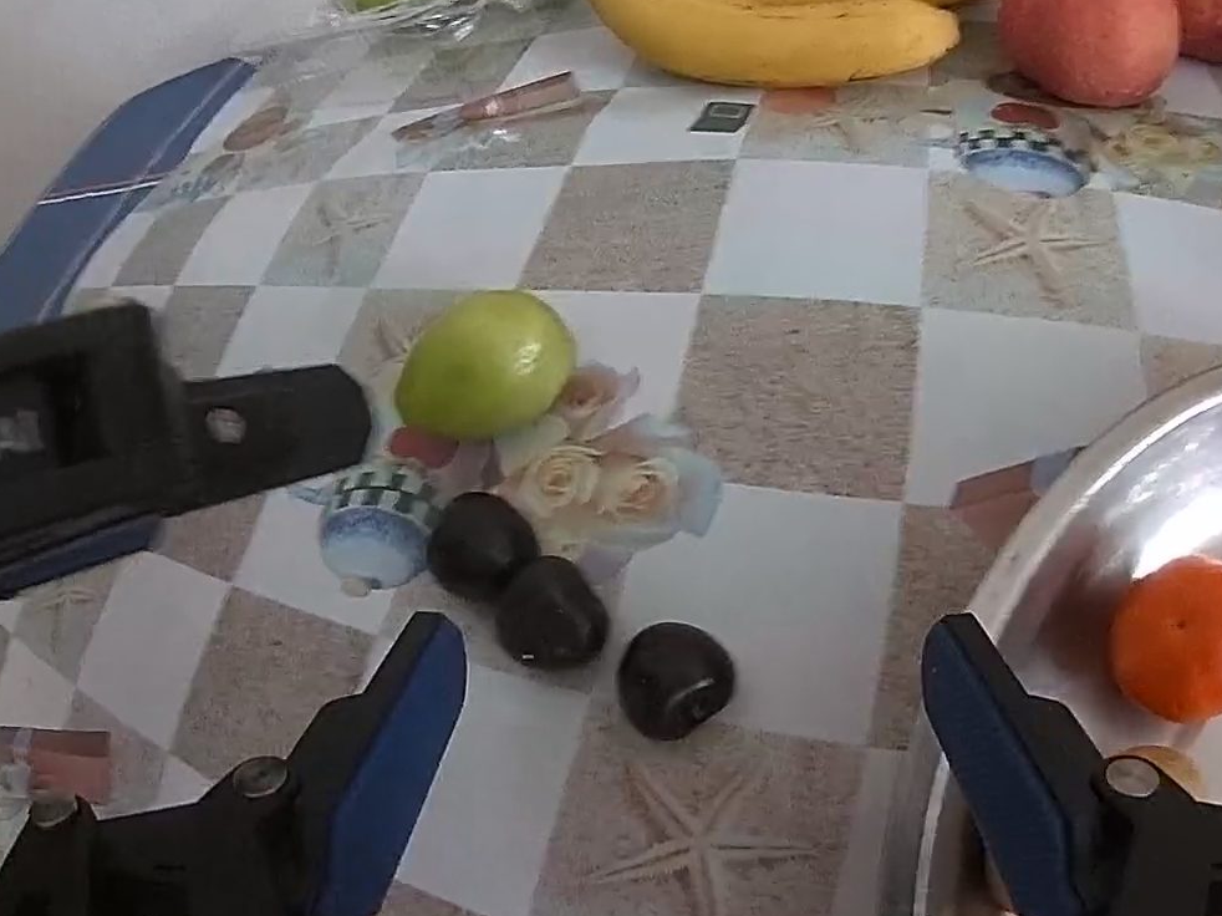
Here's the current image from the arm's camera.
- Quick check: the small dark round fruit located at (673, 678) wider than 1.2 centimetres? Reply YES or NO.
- YES
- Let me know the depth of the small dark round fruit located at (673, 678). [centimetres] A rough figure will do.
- The small dark round fruit located at (673, 678) sits about 16 centimetres away.
